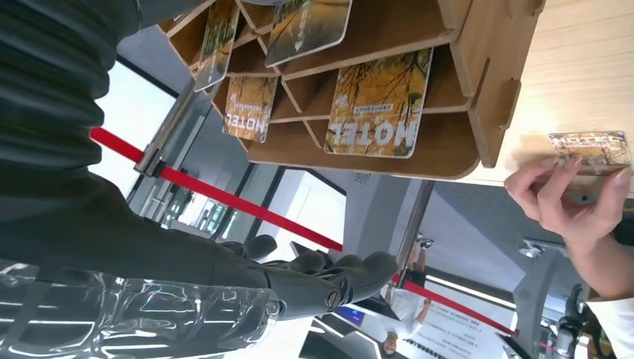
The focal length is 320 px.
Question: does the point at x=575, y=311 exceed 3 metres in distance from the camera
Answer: No.

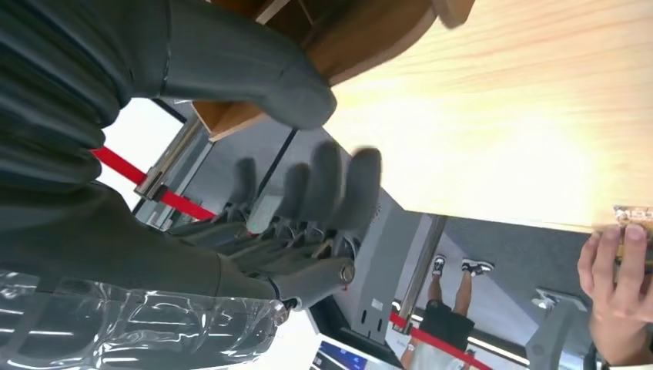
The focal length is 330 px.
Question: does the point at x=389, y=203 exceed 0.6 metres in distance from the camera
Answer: Yes.

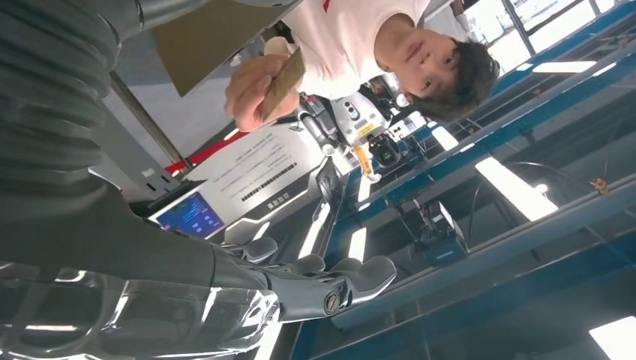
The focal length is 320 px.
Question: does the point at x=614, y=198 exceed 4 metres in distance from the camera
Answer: No.

